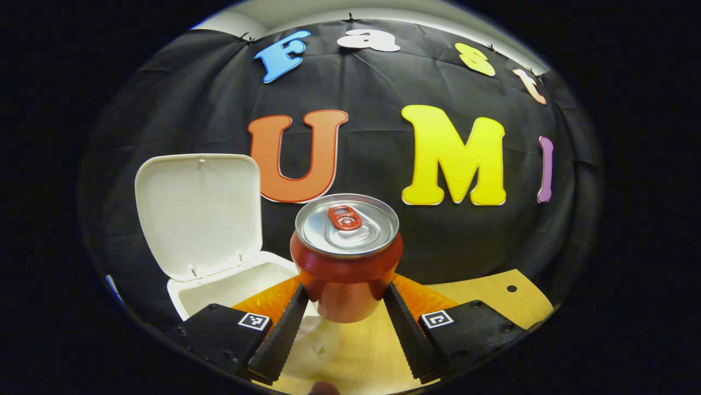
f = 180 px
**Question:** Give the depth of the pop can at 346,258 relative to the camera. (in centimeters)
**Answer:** Around 7.6 centimeters.

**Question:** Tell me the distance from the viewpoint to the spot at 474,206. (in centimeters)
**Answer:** The depth is 39.0 centimeters.

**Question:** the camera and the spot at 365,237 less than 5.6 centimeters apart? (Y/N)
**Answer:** N

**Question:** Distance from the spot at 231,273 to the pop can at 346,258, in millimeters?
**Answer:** 240 millimeters or so.

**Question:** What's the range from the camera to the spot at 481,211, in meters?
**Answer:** That's 0.387 meters.

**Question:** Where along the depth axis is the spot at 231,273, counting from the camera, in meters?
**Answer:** I'd estimate 0.202 meters.

